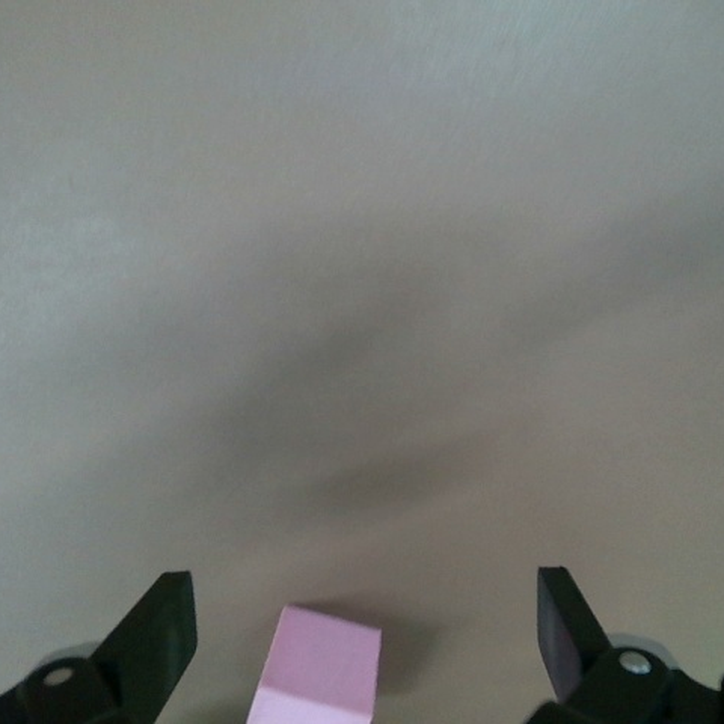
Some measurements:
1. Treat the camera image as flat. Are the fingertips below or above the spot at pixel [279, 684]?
above
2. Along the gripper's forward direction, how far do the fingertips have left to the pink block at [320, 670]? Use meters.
0.144 meters
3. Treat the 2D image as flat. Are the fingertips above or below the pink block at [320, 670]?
above
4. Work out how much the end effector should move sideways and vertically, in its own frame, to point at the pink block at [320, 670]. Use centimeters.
left by 3.5 centimeters / down by 12.7 centimeters
